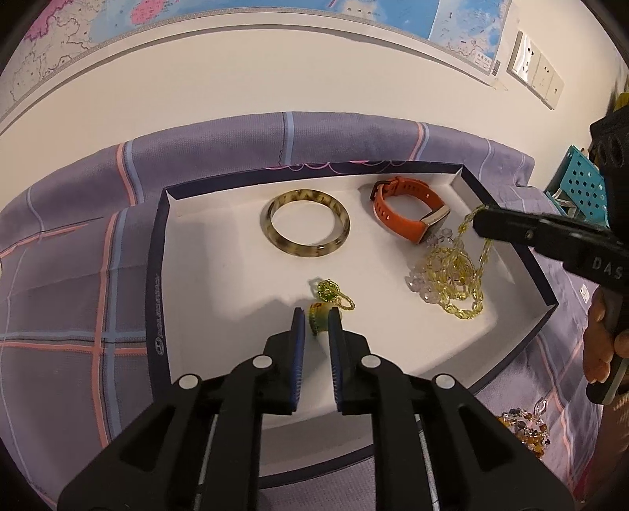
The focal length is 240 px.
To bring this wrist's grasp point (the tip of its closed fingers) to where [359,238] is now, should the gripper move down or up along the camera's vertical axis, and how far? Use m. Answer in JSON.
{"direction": "up", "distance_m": 0.047}

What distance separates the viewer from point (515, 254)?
0.18m

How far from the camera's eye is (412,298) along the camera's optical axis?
15.6 cm

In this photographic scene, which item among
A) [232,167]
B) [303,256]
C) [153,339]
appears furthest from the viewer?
[232,167]

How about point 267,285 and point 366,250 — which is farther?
point 366,250

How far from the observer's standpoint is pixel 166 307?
0.12 m

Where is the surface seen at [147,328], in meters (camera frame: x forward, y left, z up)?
(0.093, 0.083, -0.036)

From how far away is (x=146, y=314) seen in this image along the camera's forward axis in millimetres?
97

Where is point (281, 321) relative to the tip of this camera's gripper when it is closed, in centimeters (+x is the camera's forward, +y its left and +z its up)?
(0.5, 2.0, -0.4)

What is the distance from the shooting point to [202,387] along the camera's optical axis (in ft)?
0.21

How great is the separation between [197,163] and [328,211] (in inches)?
5.33

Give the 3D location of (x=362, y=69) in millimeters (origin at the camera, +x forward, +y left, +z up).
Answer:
(195, -49, 192)

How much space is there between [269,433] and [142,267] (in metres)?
0.14

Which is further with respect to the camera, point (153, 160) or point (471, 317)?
point (153, 160)

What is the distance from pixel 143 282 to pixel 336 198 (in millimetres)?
163

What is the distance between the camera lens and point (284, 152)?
0.23 metres

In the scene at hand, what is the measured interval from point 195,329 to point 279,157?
17.9 cm

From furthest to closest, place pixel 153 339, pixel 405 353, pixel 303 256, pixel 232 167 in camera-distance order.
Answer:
pixel 232 167 → pixel 303 256 → pixel 405 353 → pixel 153 339

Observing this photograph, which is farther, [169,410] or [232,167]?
[232,167]

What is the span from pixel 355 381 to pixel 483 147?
1.344 feet

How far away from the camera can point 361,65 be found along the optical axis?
190 mm

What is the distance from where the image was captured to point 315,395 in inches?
4.48

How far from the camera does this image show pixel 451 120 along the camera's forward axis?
27.1cm

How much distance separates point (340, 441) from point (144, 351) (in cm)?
12.4

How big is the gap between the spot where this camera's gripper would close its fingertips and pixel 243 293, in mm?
47

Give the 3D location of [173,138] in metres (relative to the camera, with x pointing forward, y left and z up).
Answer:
(0.180, 0.134, 0.109)

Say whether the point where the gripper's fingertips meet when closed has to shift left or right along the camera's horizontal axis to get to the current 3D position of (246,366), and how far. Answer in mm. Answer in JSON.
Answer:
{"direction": "left", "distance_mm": 24}
